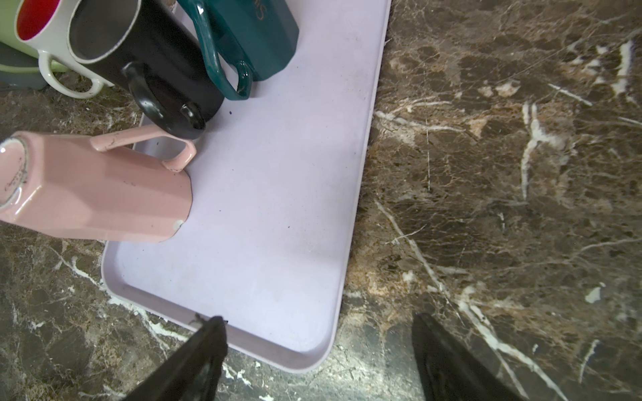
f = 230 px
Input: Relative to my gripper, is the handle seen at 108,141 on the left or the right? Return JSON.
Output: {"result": "left"}
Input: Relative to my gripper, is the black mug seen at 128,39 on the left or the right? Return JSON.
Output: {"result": "left"}
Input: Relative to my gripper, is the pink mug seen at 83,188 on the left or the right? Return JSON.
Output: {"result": "left"}
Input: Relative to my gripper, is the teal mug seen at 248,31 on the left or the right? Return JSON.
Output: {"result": "left"}
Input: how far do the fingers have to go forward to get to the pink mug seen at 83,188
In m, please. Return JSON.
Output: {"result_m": 0.084}
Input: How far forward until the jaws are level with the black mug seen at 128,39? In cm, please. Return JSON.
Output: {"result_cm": 13.4}
